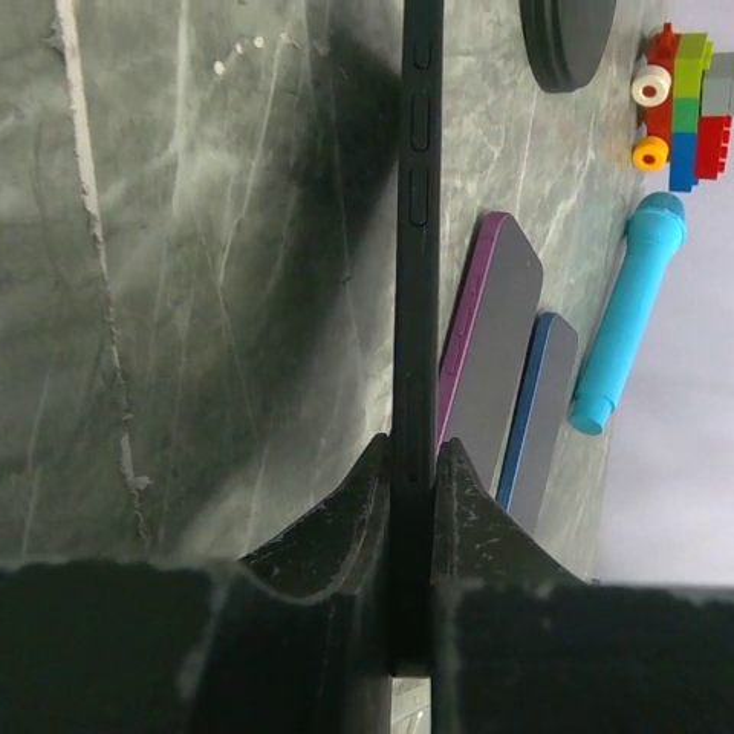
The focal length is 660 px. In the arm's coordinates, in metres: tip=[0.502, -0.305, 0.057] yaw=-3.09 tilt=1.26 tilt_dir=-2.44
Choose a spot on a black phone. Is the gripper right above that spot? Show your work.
Black phone: pixel (419, 230)
Going straight down, the gripper lands at: (287, 425)
Offset right in the picture ~ -0.013 m (as if seen from straight overhead; perspective puts the point's pixel right of the landing spot)
Offset up in the picture ~ 0.049 m
Picture right, in the arm's axes = (cos(yaw), sin(yaw)) = (cos(-3.09), sin(-3.09)) = (-0.999, -0.052)
Picture up, in the arm's axes = (-sin(yaw), cos(yaw)) = (0.052, -0.999)
Move = offset right * picture right + offset up * picture up = -0.013 * (-0.999, -0.052) + 0.049 * (0.052, -0.999) = (0.016, -0.048) m
Target = tip + move = (0.502, -0.305) + (0.016, -0.048) = (0.518, -0.353) m
Distance to move = sqrt(0.016**2 + (-0.048)**2) = 0.051 m
Lined up (within 0.02 m)? 0.051 >= 0.02, so no
